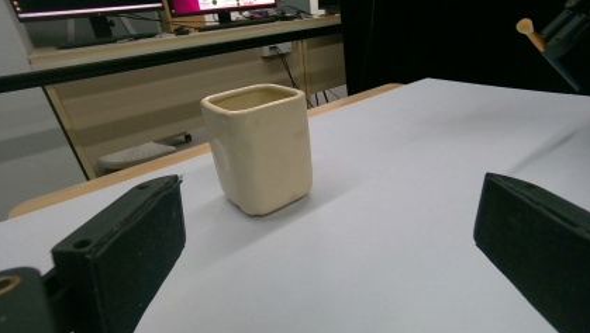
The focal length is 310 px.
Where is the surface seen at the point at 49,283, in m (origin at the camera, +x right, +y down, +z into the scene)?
(-0.045, 0.021, 0.055)

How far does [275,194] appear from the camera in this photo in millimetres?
288

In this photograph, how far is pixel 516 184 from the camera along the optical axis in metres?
0.080

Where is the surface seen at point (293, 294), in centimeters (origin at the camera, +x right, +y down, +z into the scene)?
(-0.1, 8.9, 21.2)

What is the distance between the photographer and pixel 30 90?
1075 millimetres

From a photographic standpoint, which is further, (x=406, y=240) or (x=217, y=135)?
(x=217, y=135)

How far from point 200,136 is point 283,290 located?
212.1 centimetres

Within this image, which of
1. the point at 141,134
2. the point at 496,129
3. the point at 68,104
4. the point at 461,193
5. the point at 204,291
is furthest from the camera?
the point at 141,134

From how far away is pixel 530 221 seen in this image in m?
0.072

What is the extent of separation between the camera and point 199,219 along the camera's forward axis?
303 mm

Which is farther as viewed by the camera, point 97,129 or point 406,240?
point 97,129

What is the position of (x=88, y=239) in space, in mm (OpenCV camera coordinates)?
(-40, 14, 58)

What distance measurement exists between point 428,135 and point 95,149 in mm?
1345

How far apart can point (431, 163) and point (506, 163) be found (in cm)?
7.8

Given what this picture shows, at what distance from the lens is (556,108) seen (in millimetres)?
465

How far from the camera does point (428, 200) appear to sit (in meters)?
0.294

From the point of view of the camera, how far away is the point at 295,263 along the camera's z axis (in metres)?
0.239

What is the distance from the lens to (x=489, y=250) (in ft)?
0.286

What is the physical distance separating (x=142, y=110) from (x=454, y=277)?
141.6 cm

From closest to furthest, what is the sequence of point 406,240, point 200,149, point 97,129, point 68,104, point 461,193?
point 406,240
point 461,193
point 200,149
point 68,104
point 97,129

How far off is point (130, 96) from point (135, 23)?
83.4 cm

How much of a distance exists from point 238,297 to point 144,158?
1771 millimetres

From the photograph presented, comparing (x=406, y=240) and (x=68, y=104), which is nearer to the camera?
(x=406, y=240)
